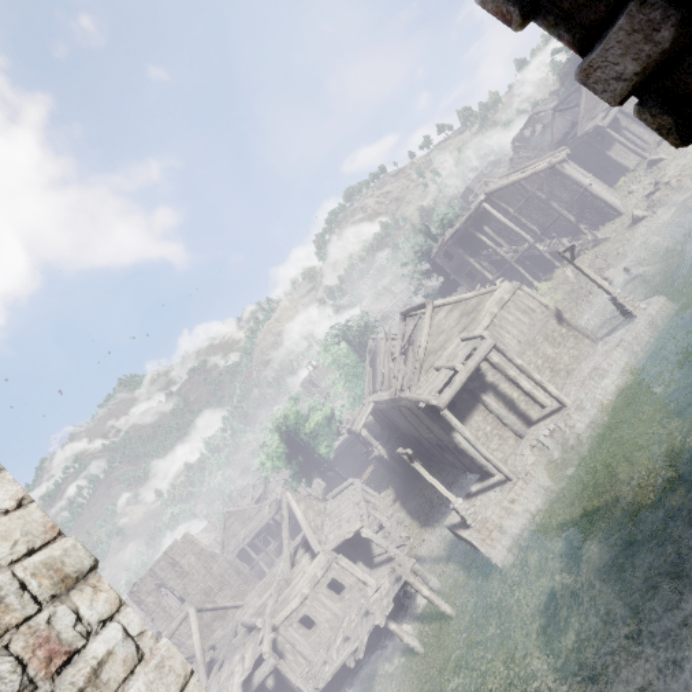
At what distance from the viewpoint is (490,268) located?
40996 millimetres

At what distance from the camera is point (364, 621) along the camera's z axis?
2112 cm

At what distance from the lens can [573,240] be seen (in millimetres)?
37156

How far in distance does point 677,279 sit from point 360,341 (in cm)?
2605

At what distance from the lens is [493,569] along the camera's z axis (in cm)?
2015

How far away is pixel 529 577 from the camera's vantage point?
17.8 metres

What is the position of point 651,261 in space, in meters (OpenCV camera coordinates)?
(18.78, -5.20, 27.94)

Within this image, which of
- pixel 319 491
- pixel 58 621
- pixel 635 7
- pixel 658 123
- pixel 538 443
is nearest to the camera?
pixel 635 7

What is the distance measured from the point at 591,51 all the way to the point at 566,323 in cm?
2552

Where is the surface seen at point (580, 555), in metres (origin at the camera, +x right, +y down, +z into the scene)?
(8.39, 7.55, 16.35)

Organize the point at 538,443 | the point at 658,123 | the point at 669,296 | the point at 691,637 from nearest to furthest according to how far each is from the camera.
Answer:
the point at 658,123 < the point at 691,637 < the point at 538,443 < the point at 669,296

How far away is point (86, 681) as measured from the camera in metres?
2.46

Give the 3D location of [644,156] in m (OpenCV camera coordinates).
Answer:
(25.36, -16.16, 38.40)

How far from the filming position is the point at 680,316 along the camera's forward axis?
21859mm

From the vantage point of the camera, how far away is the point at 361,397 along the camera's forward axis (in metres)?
43.1

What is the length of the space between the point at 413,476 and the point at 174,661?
103ft

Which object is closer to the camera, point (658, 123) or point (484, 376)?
point (658, 123)

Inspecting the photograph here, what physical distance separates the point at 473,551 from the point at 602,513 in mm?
7429

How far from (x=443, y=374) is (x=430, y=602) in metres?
10.7

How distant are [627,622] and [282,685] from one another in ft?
58.4

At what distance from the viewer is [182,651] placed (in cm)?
3740

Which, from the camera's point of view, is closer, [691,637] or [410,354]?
[691,637]

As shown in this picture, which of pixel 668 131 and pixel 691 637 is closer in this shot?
pixel 668 131
